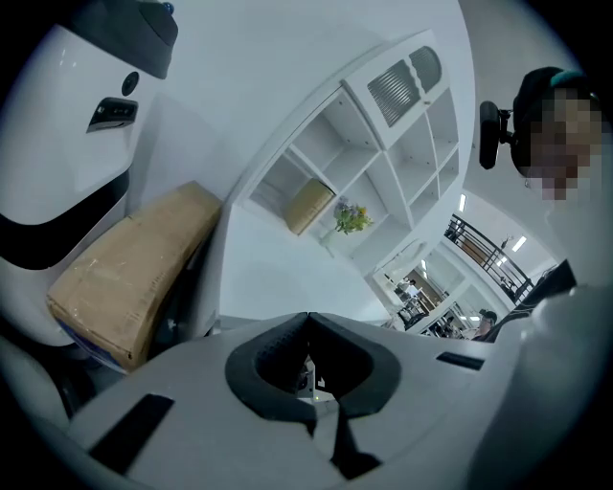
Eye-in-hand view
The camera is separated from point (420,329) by 282.7 cm.
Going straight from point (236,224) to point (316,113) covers 40.7 cm.
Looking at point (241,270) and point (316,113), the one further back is point (316,113).
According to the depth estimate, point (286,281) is 33.7 cm from the camera.
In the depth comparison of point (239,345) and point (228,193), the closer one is point (239,345).
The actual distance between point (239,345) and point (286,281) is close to 27.9 cm.
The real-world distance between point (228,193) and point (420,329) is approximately 466.4 cm.
